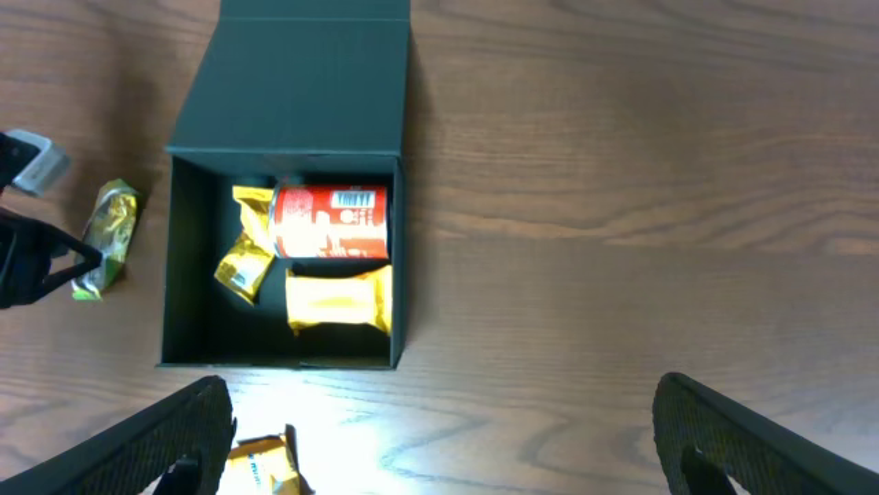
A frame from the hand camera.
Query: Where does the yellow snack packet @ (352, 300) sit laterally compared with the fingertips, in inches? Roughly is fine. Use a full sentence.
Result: Compared with the fingertips, the yellow snack packet @ (352, 300) sits off to the side by 3 inches left.
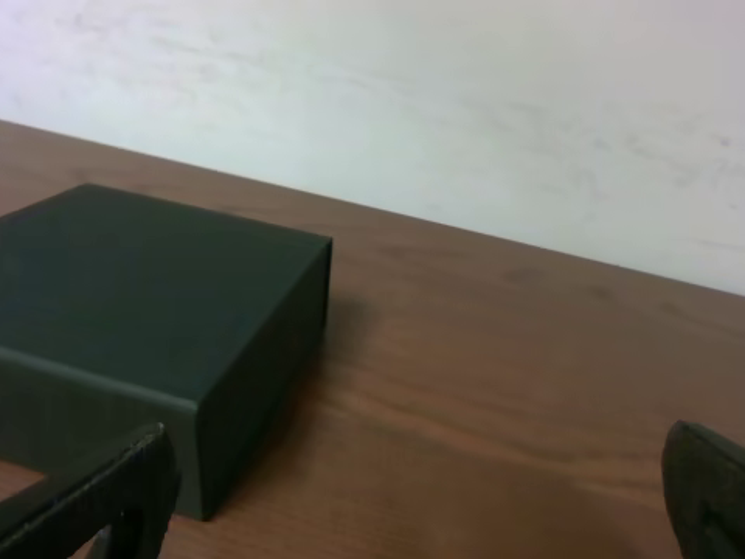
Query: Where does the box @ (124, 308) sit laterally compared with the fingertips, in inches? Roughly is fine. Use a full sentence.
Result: Compared with the fingertips, the box @ (124, 308) sits off to the side by 6 inches left.
